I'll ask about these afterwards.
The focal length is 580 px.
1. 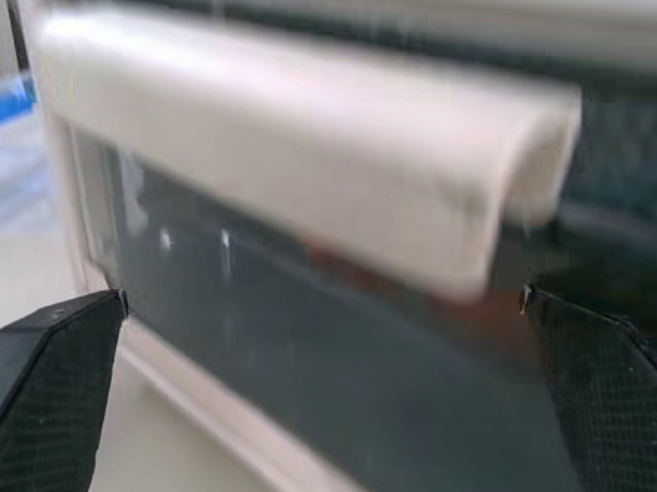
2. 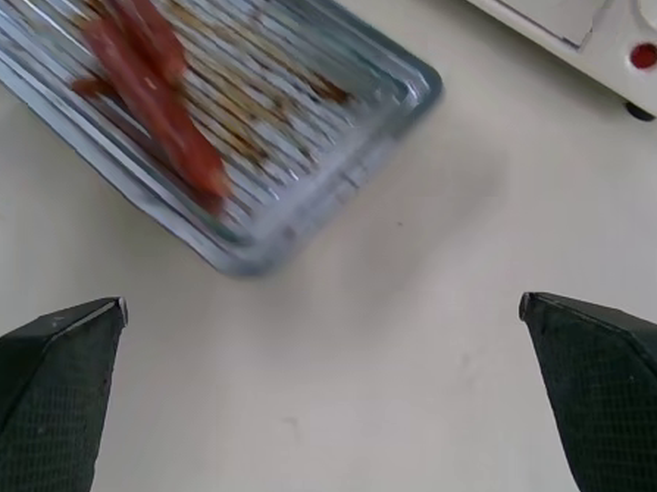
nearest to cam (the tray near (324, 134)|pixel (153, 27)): pixel (153, 27)
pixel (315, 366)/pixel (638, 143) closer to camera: pixel (315, 366)
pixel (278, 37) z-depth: 300 millimeters
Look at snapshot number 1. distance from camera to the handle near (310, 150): 96 millimeters
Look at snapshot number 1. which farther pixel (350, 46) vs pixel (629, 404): pixel (350, 46)
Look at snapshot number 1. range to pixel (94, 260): 235 millimeters
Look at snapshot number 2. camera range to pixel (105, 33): 230 millimeters
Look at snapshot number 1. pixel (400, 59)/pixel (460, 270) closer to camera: pixel (460, 270)
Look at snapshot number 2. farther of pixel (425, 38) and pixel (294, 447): pixel (425, 38)
